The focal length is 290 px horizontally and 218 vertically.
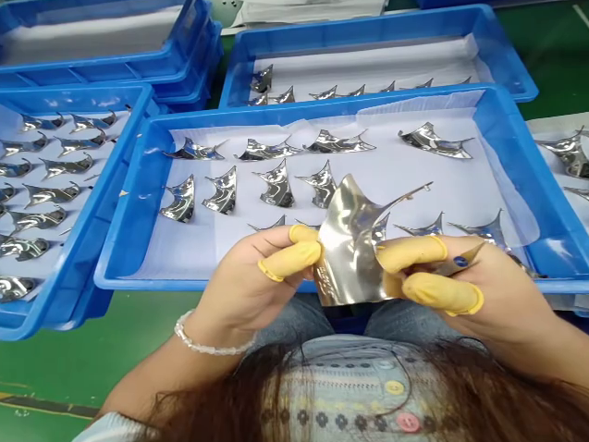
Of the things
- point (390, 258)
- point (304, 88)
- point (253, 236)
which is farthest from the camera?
point (304, 88)

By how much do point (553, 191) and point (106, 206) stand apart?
23.39 inches

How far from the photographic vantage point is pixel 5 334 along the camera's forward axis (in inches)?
13.37

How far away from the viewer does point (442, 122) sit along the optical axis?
1.554 ft

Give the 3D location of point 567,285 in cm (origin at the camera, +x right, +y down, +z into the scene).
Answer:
(26.4, 8.3, 31.5)

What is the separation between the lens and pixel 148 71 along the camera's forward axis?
502 mm

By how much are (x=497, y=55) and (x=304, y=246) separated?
2.325 ft

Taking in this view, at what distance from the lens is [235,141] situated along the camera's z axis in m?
0.50

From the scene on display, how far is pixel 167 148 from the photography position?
514 mm

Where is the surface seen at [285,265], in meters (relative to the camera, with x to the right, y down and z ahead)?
(-0.006, 0.034, 0.176)

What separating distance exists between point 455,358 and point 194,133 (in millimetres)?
528

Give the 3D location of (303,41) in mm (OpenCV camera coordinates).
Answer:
(20, -587, 670)

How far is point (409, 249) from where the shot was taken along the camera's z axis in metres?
0.17

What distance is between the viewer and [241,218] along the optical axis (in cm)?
44.1

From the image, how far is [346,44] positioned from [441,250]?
2.587 feet

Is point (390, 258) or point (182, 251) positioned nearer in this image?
point (390, 258)

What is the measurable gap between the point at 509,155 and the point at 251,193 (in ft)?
1.19

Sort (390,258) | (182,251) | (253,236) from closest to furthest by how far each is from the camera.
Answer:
(390,258)
(253,236)
(182,251)

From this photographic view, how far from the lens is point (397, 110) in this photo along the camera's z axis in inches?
17.77

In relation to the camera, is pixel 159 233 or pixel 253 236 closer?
pixel 253 236

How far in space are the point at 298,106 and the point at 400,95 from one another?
15.6 centimetres

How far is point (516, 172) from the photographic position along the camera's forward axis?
396 mm
